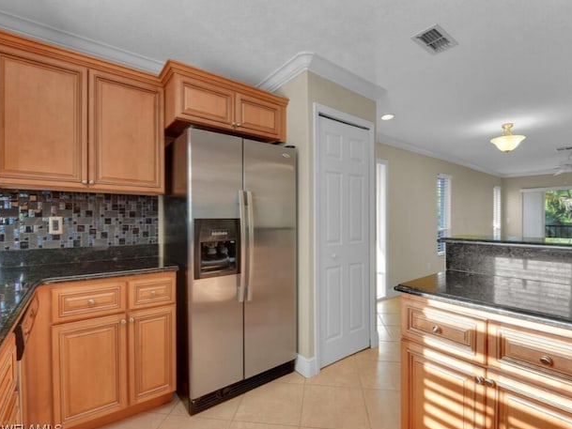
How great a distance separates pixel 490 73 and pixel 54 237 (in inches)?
146

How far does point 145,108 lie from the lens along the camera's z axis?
7.01 feet

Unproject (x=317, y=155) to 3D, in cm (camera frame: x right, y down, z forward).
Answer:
(27, -49, 241)

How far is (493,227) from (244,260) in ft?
26.4

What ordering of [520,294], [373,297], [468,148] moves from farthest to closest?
[468,148] > [373,297] > [520,294]

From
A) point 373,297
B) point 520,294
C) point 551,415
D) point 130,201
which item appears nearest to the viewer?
point 551,415

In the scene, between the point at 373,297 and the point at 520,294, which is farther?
the point at 373,297

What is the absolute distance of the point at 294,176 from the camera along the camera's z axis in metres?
2.37

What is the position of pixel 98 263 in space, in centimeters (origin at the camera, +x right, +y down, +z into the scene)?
(-133, 35, 207)

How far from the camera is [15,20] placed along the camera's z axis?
1.85 meters

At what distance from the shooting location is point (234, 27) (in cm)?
191

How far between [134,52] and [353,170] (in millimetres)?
1997

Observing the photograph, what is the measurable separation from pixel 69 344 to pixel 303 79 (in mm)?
2395

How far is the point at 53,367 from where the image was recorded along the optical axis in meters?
1.60

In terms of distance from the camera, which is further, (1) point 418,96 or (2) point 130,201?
(1) point 418,96

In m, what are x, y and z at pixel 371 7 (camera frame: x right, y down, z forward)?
(0.51, -1.22, 1.72)

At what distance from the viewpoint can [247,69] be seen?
2461 mm

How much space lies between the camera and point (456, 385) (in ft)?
4.14

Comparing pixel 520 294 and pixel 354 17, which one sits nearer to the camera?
pixel 520 294

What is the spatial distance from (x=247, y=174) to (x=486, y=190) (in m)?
7.39

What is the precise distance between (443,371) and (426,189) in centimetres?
446

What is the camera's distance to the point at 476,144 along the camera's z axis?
16.0 feet

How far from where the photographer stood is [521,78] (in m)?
2.59
